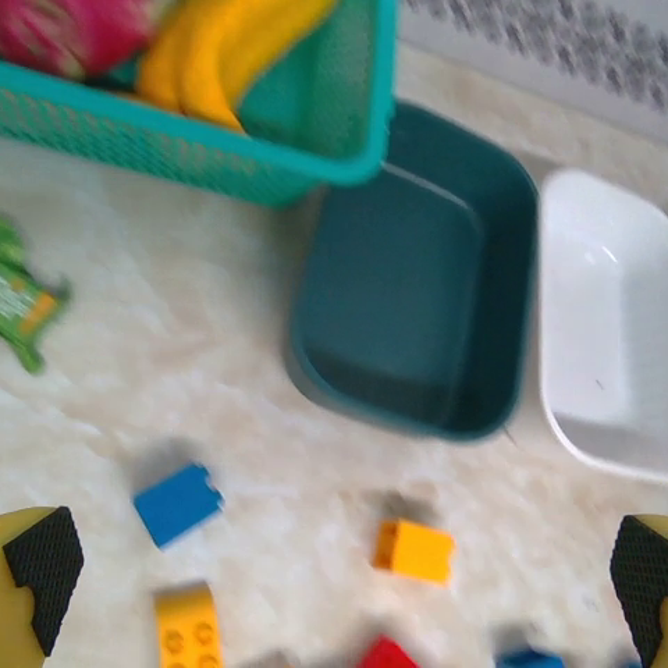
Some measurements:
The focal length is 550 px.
[request] If the arm on the image's left takes whichever of the two is further left, which does it take, the yellow brick located at (414, 550) or the blue brick located at (181, 501)?
[reply] the blue brick
[request] Should a centred tool travel away from or towards the right side of the frame to grab the blue brick located at (181, 501)?
[reply] away from
